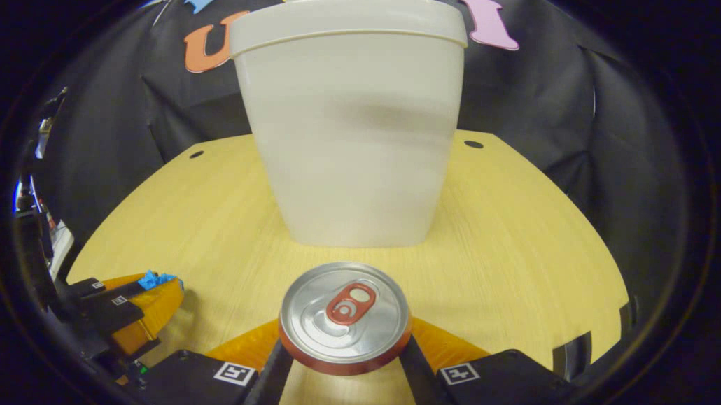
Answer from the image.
Checking point 416,331 against point 215,354, the one with less depth is point 215,354.
Point 233,154 is at a depth of 0.498 m.
Relative to the camera, point 240,161 sits at a depth of 0.448 m.
